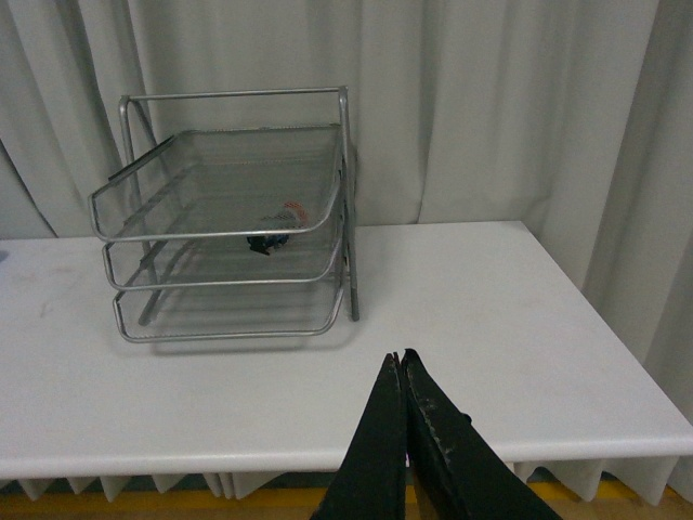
Prompt: Hey, which is nearer the camera, pixel x=201, y=322 or pixel x=142, y=420?
1: pixel x=201, y=322
2: pixel x=142, y=420
Response: 2

Prompt: Estimate, in the real 3D scene, the distance from pixel x=237, y=366 to pixel x=627, y=429.
1: 1052 mm
2: 648 mm
3: 399 mm
Response: 3

Prompt: What's the camera's distance to pixel x=1, y=81?
1: 626 mm
2: 2660 mm
3: 1290 mm
Response: 1

Prompt: Tell me the distance from the viewpoint to pixel x=332, y=62.
1: 615 mm
2: 1128 mm
Response: 1

Prompt: Tell me which of pixel x=627, y=429 and pixel x=39, y=341 is more distant from the lens.
1: pixel x=39, y=341
2: pixel x=627, y=429
Response: 1

Prompt: how far is pixel x=39, y=341 from pixel x=142, y=420 in real life
1: 215 mm
2: 91 mm
3: 331 mm
4: 140 mm
Response: 1

Prompt: Estimate the distance from the camera to pixel x=237, y=366.
1: 755 mm
2: 486 mm
3: 313 mm
4: 202 mm
Response: 2

